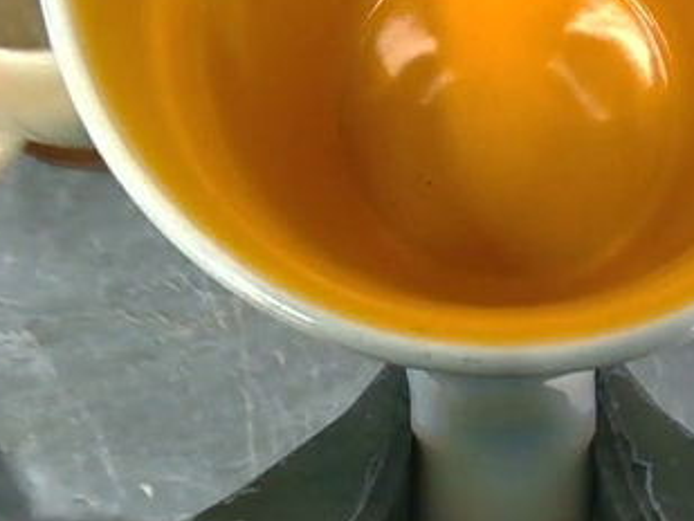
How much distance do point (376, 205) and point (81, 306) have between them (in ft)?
0.634

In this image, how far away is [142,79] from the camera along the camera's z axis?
10.2cm

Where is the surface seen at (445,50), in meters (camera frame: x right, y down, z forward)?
(0.016, -0.033, 0.151)

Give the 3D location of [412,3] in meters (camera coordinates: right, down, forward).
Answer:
(0.011, -0.040, 0.152)

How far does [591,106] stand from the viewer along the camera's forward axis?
0.147m

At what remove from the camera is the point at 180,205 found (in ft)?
0.302

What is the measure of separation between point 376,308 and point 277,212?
2.9 cm

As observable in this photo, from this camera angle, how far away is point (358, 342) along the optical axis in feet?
0.294

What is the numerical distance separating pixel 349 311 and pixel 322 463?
0.61 inches

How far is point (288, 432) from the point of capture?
0.321 m

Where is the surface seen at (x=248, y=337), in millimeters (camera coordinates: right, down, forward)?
(-30, 25, 324)

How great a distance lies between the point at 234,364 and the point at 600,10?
205mm

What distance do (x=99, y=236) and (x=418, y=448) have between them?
240 millimetres

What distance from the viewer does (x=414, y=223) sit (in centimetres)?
15.3

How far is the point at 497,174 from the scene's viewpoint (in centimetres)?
15.0

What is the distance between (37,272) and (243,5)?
21.9 centimetres

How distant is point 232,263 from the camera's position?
0.297 ft

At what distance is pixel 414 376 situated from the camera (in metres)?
0.115
